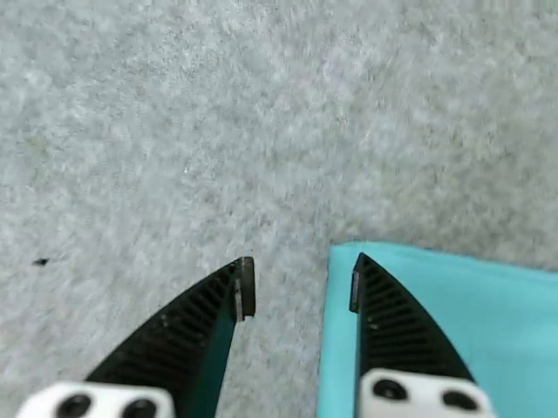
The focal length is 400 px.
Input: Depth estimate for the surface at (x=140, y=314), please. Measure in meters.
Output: Roughly 0.195 meters.
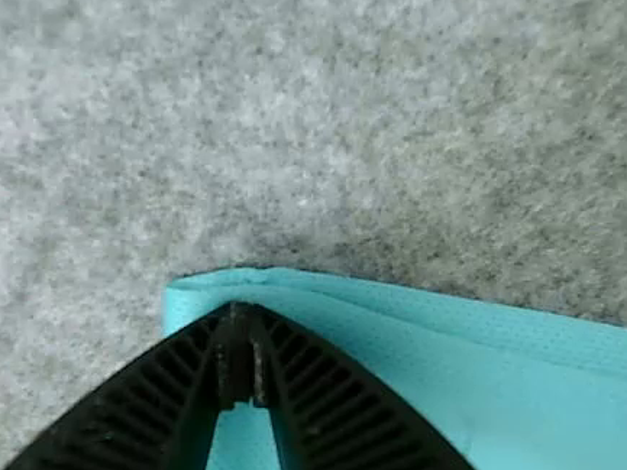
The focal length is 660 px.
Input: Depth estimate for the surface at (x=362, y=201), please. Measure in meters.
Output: Roughly 0.115 meters.
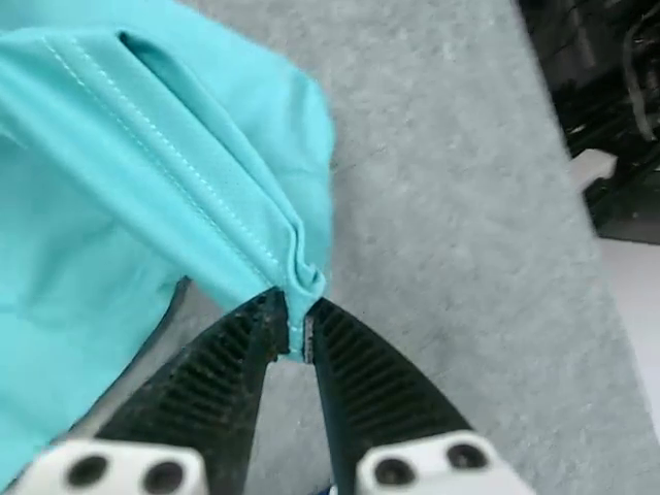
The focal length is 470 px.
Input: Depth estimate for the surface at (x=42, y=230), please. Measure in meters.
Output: Roughly 0.201 meters.
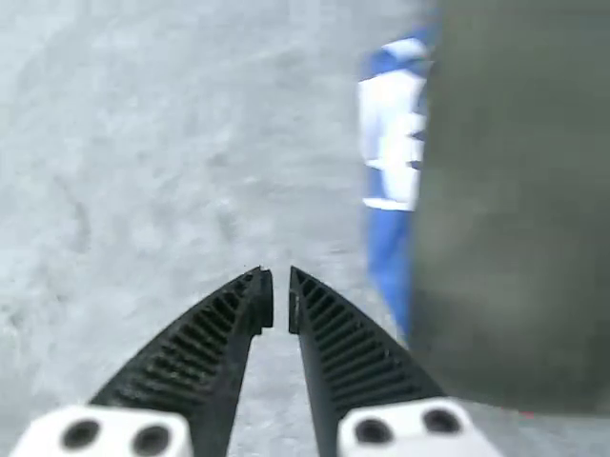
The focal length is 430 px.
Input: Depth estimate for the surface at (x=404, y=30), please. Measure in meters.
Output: Roughly 0.217 meters.
